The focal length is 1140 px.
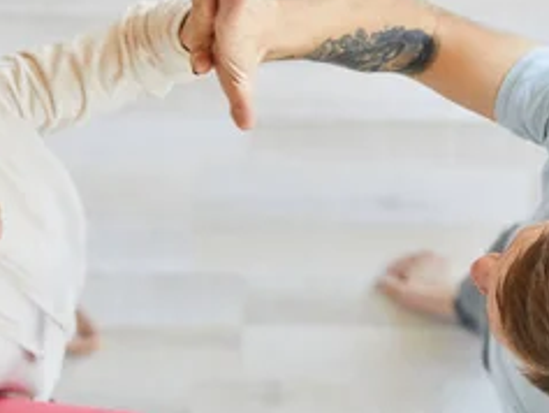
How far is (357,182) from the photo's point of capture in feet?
7.88

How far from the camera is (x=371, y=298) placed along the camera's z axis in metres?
2.37

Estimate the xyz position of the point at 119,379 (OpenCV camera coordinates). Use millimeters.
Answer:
(-317, 352, 2326)

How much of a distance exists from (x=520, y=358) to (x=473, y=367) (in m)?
1.03

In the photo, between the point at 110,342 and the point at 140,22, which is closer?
the point at 140,22

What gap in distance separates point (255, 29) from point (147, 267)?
916 millimetres

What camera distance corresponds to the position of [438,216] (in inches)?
94.2

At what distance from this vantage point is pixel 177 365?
233 cm

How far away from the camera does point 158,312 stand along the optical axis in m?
2.35

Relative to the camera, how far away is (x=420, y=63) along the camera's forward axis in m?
1.77

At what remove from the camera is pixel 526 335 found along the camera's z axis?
1304 millimetres

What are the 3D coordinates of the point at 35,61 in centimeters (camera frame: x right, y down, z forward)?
(-33, -20, 161)

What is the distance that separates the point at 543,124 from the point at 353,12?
1.12ft

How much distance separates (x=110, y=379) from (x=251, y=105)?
0.98 metres

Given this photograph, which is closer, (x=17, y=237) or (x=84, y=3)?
(x=17, y=237)

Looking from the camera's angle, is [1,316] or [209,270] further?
[209,270]

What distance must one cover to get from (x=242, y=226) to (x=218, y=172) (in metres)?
0.12

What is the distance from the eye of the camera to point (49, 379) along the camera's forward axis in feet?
5.77

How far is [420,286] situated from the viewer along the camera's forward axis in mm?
2330

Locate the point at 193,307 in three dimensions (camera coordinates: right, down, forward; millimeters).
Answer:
(-167, 208, 2352)

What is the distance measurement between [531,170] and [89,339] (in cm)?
98
